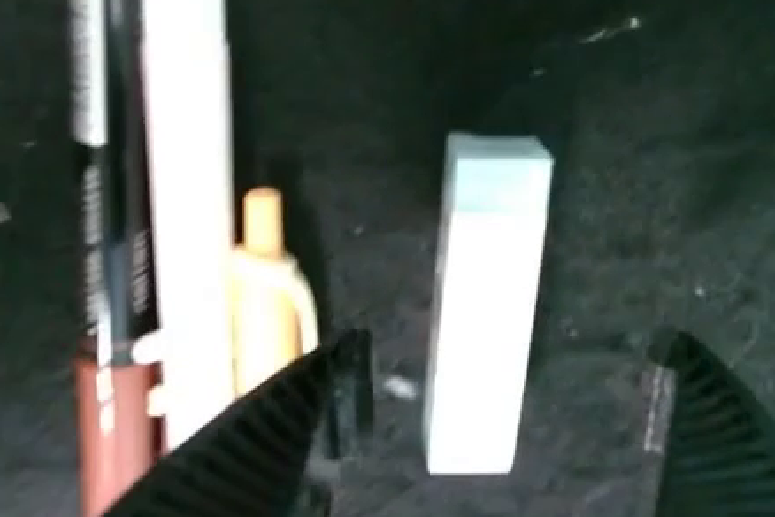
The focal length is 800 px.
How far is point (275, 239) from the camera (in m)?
0.144
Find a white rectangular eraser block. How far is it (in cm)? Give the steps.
Location: (483, 301)
Endpoints: (472, 473), (501, 136)
Span in pixels = sqrt((501 - 472)**2 + (473 - 136)**2) = 338 px
Actual span ~ 6.7 cm
Distance = focal length * actual span / span in pixels = 800 * 6.7 / 338 = 15.9 cm
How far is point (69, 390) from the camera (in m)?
0.155
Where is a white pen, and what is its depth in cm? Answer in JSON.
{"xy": [183, 140], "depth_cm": 13.4}
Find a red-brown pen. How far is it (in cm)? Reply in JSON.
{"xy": [98, 71], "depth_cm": 13.0}
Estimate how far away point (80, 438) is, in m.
0.155
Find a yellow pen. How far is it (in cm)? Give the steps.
Location: (262, 284)
Endpoints: (230, 292), (310, 288)
Span in pixels = sqrt((310 - 230)**2 + (292 - 288)**2) = 80 px
Actual span ~ 1.4 cm
Distance = focal length * actual span / span in pixels = 800 * 1.4 / 80 = 14.0 cm
